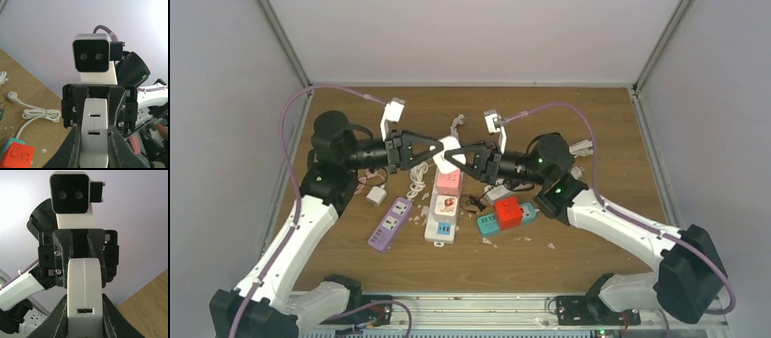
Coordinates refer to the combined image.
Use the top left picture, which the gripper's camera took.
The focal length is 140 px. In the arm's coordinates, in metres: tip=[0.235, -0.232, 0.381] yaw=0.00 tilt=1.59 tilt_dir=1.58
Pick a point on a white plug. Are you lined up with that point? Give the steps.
White plug: at (94, 115)
Going straight down, the gripper lands at: (94, 134)
Offset right in the image ≈ -0.009 m
Offset up in the image ≈ 0.004 m
Image right, in the arm's axes = (cos(yaw), sin(yaw)) = (cos(0.00), sin(0.00)) = (1.000, 0.000)
Image up, in the arm's axes = (-sin(yaw), cos(yaw)) = (0.000, 1.000)
Move = offset right × image right + offset up × image up = -0.009 × (1.000, 0.000) + 0.004 × (0.000, 1.000) = (-0.009, 0.004) m
Target = tip + move = (0.235, -0.232) + (-0.009, 0.004) = (0.226, -0.228) m
Distance to move = √((-0.009)² + 0.004²) = 0.010 m
Lined up (within 0.02 m)? 0.010 < 0.02, so yes
